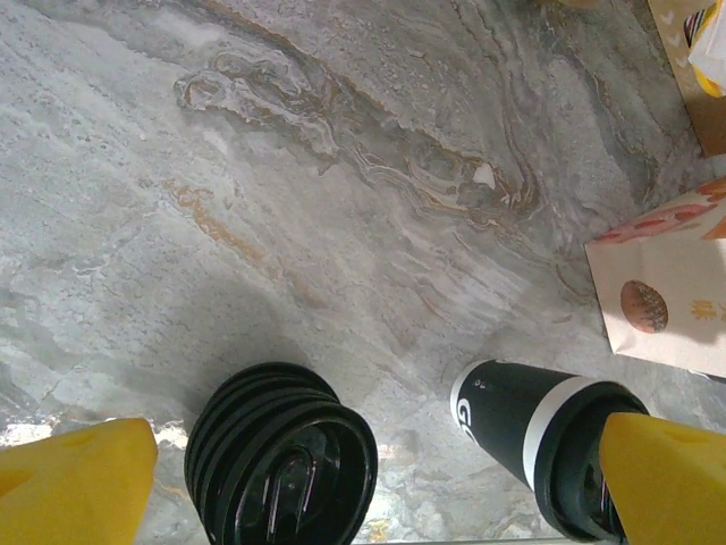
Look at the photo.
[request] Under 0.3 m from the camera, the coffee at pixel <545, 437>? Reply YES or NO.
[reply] YES
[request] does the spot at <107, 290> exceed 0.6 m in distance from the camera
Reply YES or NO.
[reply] NO
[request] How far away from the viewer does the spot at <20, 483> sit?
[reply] 0.068 m
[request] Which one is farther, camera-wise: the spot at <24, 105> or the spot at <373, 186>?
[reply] the spot at <373, 186>
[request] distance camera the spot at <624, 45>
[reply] 0.403 m
